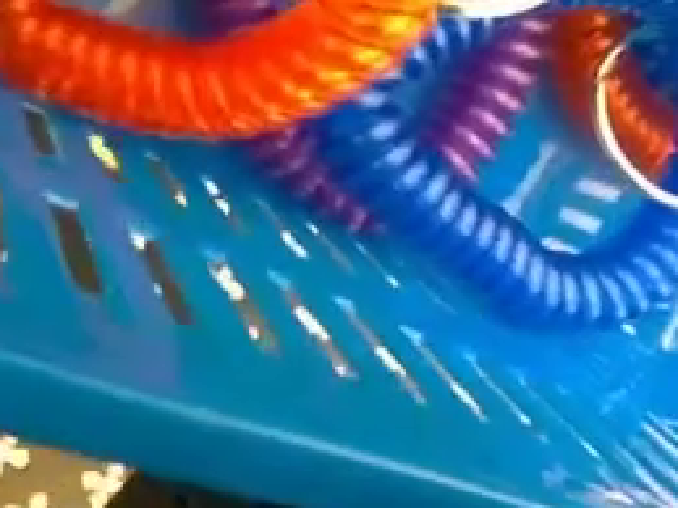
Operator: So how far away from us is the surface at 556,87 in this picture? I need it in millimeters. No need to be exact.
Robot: 137
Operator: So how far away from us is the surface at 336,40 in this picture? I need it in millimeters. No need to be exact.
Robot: 95
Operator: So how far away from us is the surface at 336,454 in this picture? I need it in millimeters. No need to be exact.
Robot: 60
